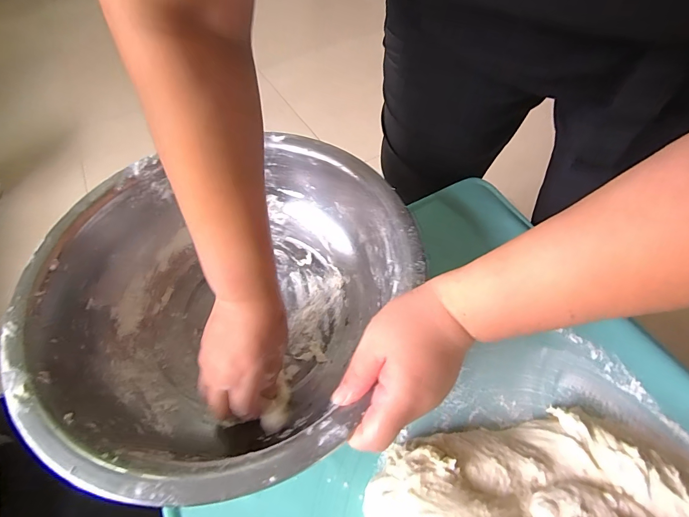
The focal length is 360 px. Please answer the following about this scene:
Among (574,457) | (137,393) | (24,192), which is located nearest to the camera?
(574,457)

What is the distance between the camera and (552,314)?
0.210m

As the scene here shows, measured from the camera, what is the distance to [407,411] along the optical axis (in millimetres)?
226

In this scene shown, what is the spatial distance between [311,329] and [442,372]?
17.9cm

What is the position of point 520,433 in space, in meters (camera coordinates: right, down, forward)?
(0.147, 0.146, 0.313)

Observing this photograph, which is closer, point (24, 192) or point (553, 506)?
point (553, 506)

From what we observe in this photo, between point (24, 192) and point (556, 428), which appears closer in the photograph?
point (556, 428)

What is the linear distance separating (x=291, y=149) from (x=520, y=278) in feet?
0.920

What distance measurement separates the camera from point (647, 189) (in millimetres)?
183

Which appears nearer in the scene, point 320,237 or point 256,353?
point 256,353

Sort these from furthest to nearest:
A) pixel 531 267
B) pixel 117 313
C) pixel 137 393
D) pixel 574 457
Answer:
pixel 117 313 → pixel 137 393 → pixel 574 457 → pixel 531 267

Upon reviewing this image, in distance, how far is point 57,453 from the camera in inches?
9.13

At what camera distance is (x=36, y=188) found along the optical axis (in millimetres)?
1281

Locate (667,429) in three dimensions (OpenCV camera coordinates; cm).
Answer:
(27.9, 14.7, 32.6)

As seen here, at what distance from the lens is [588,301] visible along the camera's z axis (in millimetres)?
200

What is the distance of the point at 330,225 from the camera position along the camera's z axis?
17.08 inches

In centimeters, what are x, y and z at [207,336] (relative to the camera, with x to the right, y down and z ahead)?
(-11.9, 6.7, 31.0)

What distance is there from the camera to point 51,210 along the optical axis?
1.317m

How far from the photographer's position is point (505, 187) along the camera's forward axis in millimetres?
528

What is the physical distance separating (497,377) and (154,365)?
0.339m

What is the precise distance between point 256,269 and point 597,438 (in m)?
0.302

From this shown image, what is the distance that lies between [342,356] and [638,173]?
273mm
